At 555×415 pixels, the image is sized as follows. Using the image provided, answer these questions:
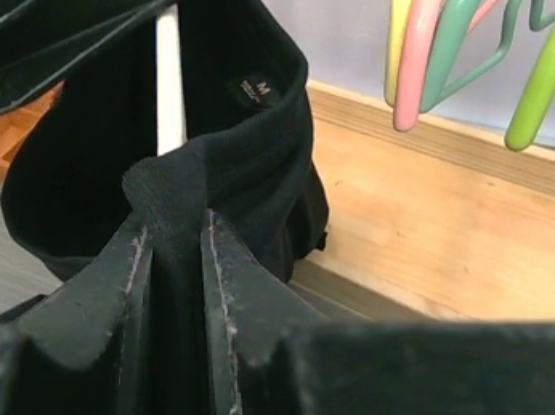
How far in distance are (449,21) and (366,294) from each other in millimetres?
372

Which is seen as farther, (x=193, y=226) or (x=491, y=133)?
(x=491, y=133)

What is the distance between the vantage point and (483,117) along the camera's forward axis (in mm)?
788

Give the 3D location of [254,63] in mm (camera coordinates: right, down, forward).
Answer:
(-8, -48, 208)

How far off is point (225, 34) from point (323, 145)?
21.92 inches

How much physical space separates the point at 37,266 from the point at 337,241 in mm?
327

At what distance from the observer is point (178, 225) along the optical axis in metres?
0.12

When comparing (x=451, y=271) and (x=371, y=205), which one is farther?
(x=371, y=205)

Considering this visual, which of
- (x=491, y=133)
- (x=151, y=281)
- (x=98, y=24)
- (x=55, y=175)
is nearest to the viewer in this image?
(x=151, y=281)

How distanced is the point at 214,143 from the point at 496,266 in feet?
1.78

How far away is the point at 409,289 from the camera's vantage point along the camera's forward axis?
630 mm

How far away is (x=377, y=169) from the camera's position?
73.0 centimetres

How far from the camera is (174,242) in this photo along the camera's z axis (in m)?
0.12

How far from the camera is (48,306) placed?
0.09 meters

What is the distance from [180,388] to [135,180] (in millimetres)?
42

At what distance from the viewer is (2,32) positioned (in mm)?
153

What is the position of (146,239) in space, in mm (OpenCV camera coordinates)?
(-25, 6, 120)

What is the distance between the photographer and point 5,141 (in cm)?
80.4

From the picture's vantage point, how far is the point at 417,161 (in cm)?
73.5

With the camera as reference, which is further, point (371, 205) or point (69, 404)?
point (371, 205)

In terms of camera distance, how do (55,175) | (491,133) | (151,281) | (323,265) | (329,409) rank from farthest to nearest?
1. (491,133)
2. (323,265)
3. (55,175)
4. (151,281)
5. (329,409)

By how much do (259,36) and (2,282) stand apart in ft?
1.86

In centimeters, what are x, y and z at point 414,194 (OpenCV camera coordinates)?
(14.5, -1.5, 70.4)
